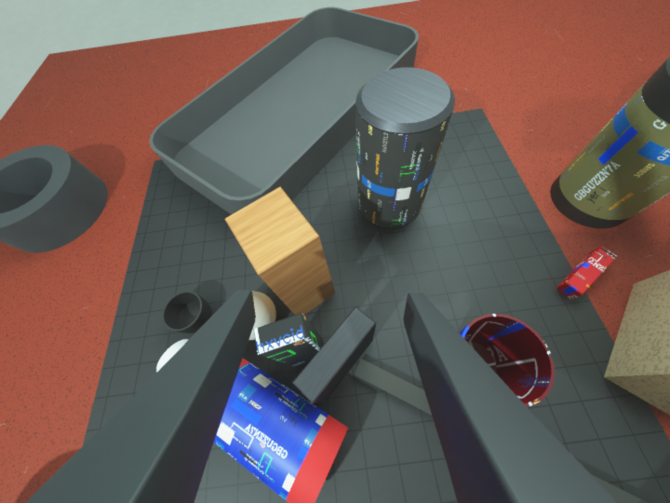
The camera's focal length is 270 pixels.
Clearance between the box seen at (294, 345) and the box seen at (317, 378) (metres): 0.006 metres
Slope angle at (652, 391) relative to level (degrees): 90 degrees
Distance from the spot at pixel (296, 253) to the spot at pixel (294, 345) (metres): 0.052 metres
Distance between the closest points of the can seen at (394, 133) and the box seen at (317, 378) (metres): 0.102 metres
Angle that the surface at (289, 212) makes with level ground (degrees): 0 degrees
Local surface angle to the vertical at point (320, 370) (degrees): 90 degrees
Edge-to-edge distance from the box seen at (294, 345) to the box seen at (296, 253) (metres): 0.023 metres
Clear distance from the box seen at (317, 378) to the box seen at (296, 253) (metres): 0.037 metres
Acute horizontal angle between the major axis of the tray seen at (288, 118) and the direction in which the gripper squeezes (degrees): 53 degrees
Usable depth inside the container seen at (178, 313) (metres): 0.019 metres
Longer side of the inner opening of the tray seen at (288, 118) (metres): 0.335 metres
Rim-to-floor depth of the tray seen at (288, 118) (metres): 0.037 metres
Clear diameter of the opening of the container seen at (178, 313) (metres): 0.032 metres
